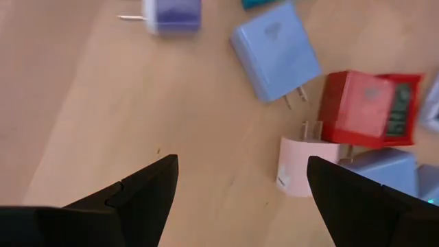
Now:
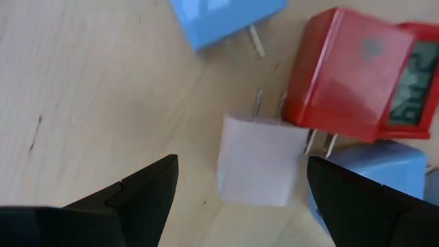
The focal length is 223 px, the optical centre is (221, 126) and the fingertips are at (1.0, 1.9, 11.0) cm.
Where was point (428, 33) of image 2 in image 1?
[403, 79]
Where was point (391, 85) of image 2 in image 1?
[385, 113]
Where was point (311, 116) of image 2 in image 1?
[339, 135]
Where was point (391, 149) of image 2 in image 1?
[390, 153]
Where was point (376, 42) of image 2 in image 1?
[374, 88]
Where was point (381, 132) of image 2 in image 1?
[382, 142]
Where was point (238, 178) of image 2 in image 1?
[300, 180]
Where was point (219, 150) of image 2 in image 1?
[277, 163]
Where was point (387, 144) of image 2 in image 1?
[387, 150]
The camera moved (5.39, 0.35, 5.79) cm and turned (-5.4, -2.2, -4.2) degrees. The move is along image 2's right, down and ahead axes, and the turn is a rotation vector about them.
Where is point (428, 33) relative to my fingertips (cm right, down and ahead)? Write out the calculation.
In image 1: (403, 79)
Lens distortion: small
With the camera's turn undone = (403, 79) rotated by (5.4, 2.2, 4.2) degrees = (426, 69)
Disparity in y = 69 - 33 = 36 px
Pixels from centre = 69 - 126 = -57 px
Depth = (focal length × move down - pixels from centre × move ahead) / disparity = (223 × 0.35 - (-57) × 5.79) / 36 = (78.05 - (-330.03)) / 36 = 408.08 / 36 = 11.3 cm
Right of the camera = (x - centre x) × depth / focal length = (428 - 221) × 11.3 / 223 = 10.5 cm
Down from the camera = (y - centre y) × depth / focal length = (33 - 126) × 11.3 / 223 = -4.7 cm
From the fingertips = (right, down, depth) - fingertips = (10.5, -4.7, 11.3) - (1.0, 1.9, 11.0) = (9.5, -6.6, 0.3) cm
Between the fingers? no
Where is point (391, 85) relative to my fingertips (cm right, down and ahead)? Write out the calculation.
In image 1: (385, 113)
Lens distortion: small, but the shift is too small to rely on once the turn is undone
Estimated depth ≈ 10.6 cm
Right of the camera = (x - centre x) × depth / focal length = (391 - 221) × 10.6 / 223 = 8.1 cm
Down from the camera = (y - centre y) × depth / focal length = (85 - 126) × 10.6 / 223 = -1.9 cm
From the fingertips = (right, down, depth) - fingertips = (8.1, -1.9, 10.6) - (1.0, 1.9, 11.0) = (7.1, -3.8, -0.4) cm
Between the fingers? no
